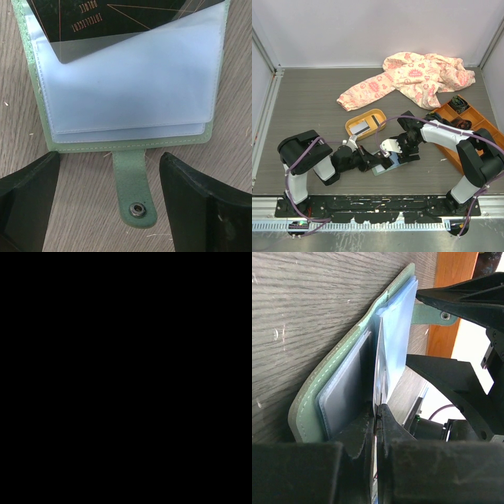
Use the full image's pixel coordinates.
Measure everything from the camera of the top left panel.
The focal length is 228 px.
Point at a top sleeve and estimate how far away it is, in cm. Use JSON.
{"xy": [128, 89], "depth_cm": 12.2}
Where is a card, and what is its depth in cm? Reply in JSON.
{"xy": [123, 21], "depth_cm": 10.5}
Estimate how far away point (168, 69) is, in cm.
11.8
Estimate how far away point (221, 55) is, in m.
0.12
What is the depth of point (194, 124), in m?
0.14
